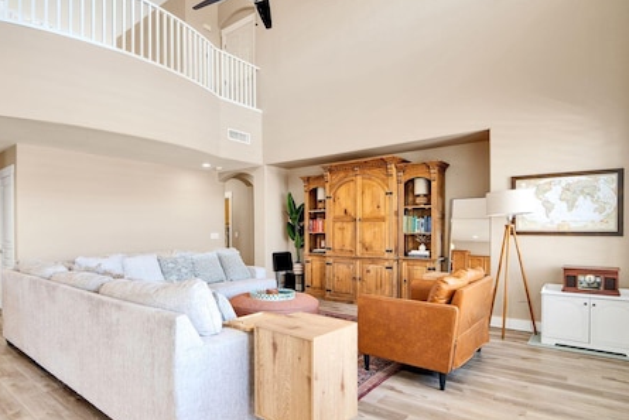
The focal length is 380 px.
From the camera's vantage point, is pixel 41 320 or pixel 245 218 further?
pixel 245 218

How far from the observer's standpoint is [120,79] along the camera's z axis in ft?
14.8

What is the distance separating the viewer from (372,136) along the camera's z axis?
233 inches

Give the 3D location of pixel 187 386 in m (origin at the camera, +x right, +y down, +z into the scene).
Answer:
(-0.64, 0.89, 1.79)

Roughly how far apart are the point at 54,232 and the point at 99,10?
14.9 ft

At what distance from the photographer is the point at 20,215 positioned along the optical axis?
4.84 m

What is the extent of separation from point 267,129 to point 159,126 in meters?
2.43

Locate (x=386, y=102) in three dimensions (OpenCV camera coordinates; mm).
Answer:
(1004, -1558, 5827)

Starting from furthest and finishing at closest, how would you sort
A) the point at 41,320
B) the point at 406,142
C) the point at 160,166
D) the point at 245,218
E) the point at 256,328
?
the point at 245,218 > the point at 160,166 > the point at 406,142 > the point at 41,320 > the point at 256,328

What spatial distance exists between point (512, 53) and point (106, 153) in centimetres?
576

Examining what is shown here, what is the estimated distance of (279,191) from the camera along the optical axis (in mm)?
7430

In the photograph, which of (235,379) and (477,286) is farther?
(477,286)

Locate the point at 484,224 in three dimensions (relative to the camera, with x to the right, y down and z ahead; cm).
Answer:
(228, 21, 555)

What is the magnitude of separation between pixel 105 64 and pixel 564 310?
5760mm

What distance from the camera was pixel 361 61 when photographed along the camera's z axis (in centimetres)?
610

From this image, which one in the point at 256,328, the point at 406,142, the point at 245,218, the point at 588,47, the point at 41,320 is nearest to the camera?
the point at 256,328

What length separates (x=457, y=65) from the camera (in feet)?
17.4

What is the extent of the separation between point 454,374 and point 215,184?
5.88 m

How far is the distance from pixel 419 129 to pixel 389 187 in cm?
96

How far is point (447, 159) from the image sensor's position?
6.10 m

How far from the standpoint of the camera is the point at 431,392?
301cm

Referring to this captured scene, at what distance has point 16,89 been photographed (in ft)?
12.0
